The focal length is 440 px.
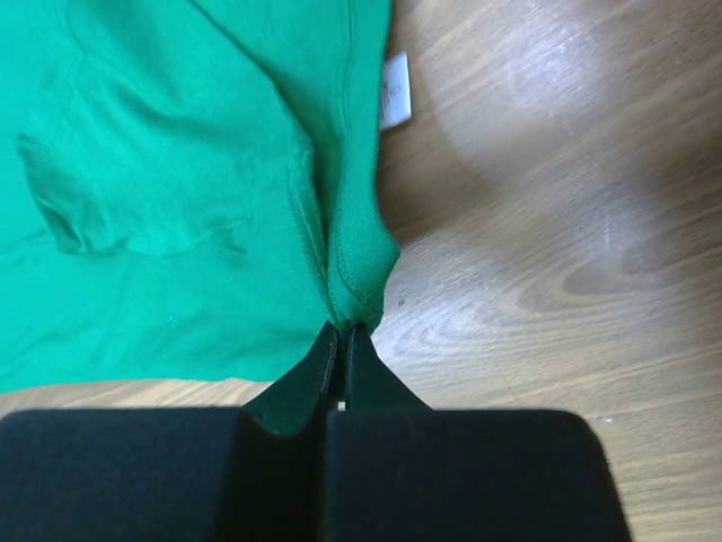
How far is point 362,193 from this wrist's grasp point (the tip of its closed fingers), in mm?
75

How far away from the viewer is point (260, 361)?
0.260 m

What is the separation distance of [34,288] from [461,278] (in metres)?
0.301

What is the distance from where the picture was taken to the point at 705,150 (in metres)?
0.157

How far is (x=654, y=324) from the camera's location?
181 millimetres

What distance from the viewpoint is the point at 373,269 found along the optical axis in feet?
0.606

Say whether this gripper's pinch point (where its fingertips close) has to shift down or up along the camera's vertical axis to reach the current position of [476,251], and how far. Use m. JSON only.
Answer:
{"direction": "up", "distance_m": 0.030}

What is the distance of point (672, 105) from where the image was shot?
0.514 feet

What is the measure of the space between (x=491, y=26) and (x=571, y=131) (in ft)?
0.168

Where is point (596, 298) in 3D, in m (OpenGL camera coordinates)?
(0.098, -0.011, -0.187)

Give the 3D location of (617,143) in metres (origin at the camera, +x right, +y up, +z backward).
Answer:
(0.096, 0.049, -0.167)

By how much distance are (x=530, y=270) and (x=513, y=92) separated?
7.4cm

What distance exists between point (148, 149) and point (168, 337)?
0.115 meters

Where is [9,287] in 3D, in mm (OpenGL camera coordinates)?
(-260, -10, -320)

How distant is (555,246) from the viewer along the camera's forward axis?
18.6 centimetres

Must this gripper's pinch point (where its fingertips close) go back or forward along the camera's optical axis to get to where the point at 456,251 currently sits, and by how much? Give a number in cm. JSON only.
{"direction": "forward", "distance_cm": 5.3}

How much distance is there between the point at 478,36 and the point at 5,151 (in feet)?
0.952

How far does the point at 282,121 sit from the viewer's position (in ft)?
0.687

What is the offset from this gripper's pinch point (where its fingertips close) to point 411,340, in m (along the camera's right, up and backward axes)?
(0.030, -0.014, -0.076)

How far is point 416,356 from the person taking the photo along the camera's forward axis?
0.743ft

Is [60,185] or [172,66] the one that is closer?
[172,66]

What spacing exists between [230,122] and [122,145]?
74 millimetres

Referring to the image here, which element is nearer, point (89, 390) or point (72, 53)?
point (72, 53)

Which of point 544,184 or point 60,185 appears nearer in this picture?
point 544,184

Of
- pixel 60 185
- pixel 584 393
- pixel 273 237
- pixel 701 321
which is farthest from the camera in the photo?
pixel 60 185

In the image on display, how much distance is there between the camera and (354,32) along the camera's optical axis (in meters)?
0.184

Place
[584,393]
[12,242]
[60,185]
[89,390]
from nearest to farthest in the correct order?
[584,393] → [60,185] → [12,242] → [89,390]
